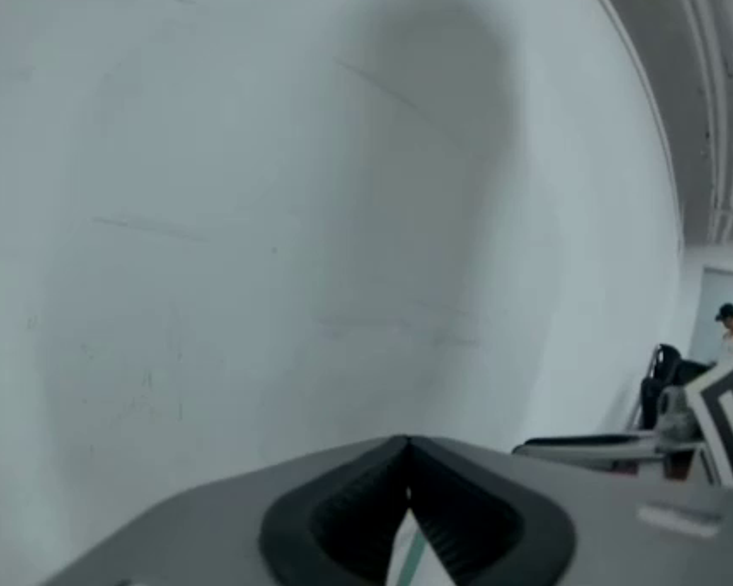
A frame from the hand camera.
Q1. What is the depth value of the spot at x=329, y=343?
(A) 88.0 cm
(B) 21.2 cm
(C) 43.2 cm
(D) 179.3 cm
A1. B

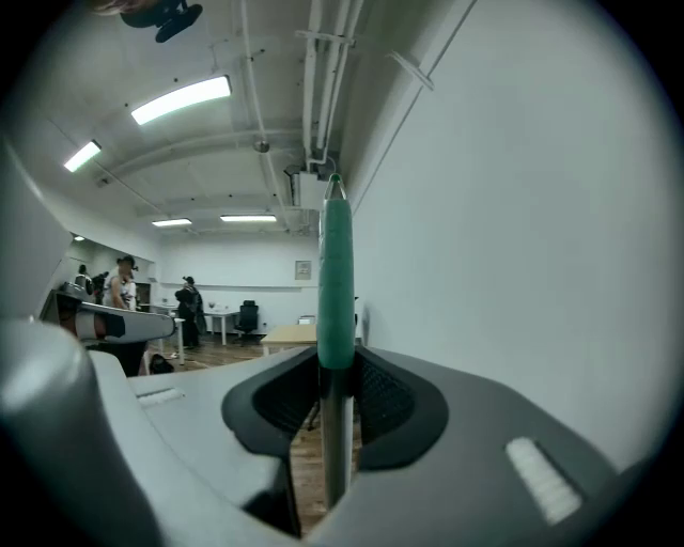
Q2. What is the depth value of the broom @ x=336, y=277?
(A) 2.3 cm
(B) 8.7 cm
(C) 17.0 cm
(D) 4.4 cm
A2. B

